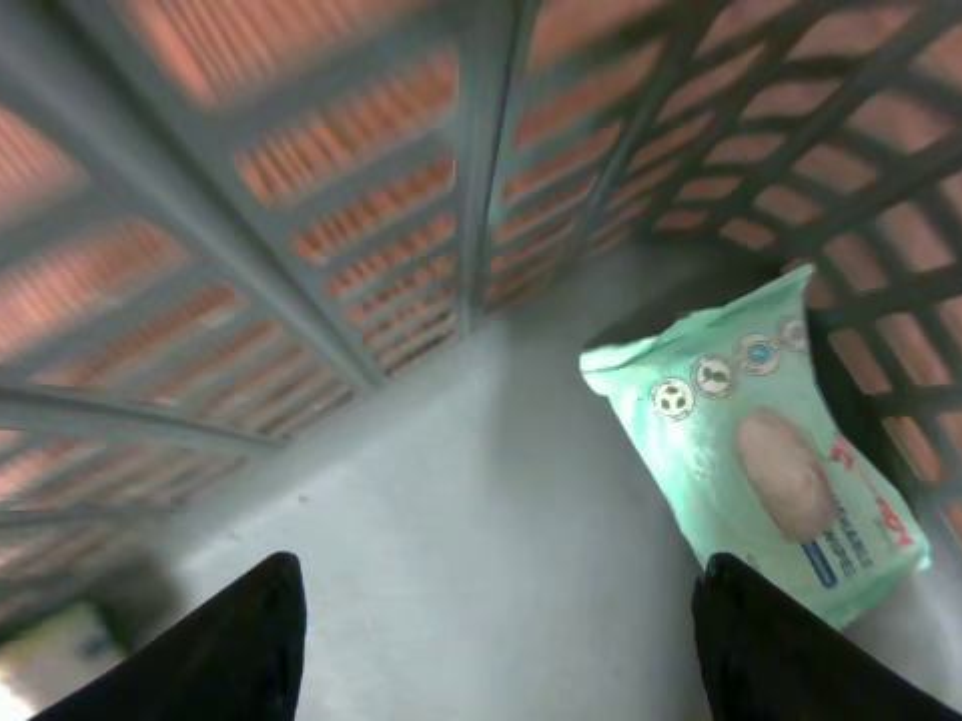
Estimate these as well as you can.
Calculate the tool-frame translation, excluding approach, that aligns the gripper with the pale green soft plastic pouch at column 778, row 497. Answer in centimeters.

right: 9.2 centimeters, down: 5.9 centimeters

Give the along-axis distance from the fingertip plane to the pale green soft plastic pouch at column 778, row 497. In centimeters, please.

9.9 centimeters

